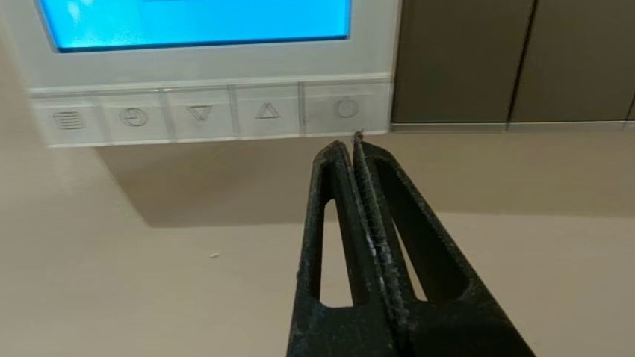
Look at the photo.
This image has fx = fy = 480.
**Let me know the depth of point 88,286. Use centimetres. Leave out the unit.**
17.0

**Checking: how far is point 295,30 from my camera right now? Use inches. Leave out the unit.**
4.0

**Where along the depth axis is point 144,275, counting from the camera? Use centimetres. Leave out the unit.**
16.8

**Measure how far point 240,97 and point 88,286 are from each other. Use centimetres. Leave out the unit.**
10.6

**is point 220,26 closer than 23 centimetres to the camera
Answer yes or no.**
yes

